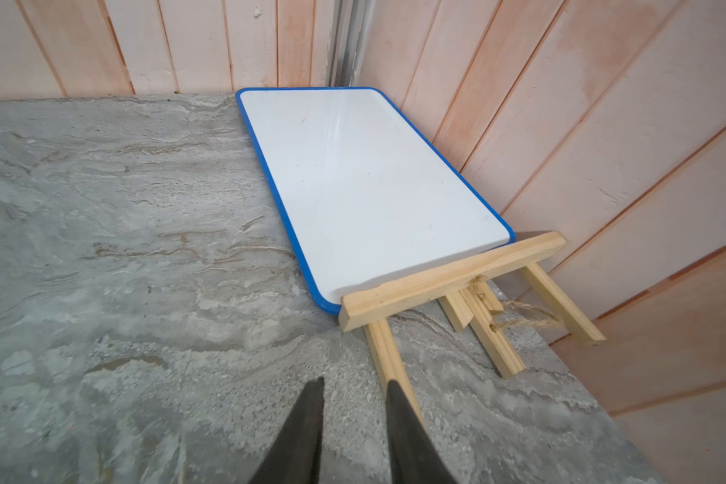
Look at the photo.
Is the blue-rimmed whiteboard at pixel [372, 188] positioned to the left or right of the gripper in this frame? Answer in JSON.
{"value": "right"}
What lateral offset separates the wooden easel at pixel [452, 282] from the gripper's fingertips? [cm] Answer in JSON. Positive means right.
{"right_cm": 7.0}
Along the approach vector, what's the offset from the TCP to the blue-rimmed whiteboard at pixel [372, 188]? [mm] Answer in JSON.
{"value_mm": 205}
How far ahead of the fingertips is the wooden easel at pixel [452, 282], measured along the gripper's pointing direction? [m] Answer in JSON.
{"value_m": 0.102}
